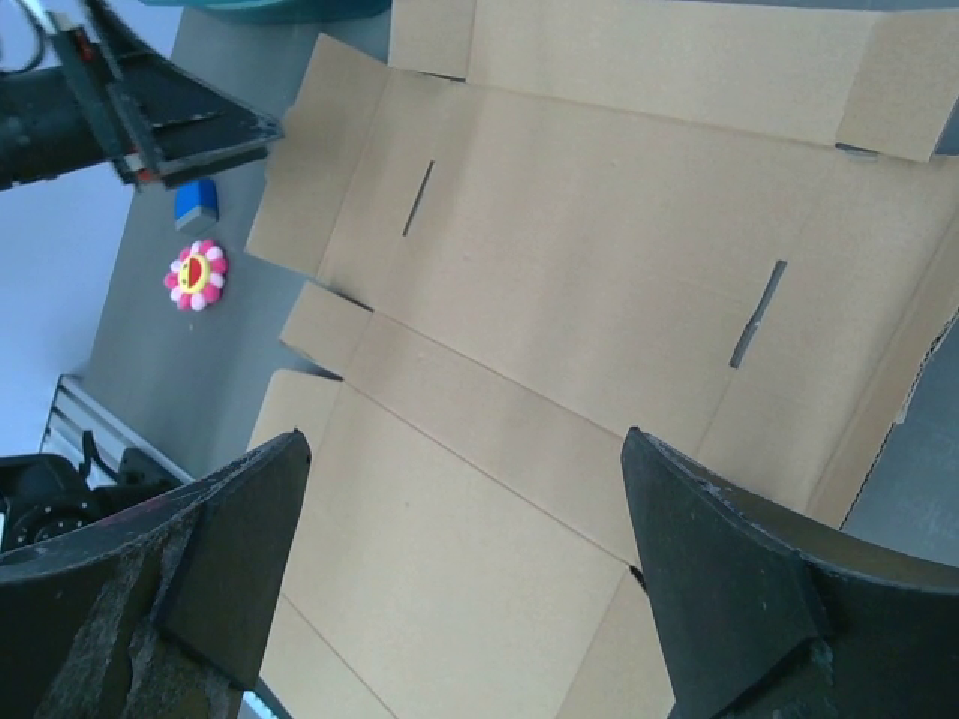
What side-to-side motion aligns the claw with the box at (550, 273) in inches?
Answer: 2.0 right
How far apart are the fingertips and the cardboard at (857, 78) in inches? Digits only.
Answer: 11.4
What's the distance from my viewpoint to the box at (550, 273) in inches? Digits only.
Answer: 14.7
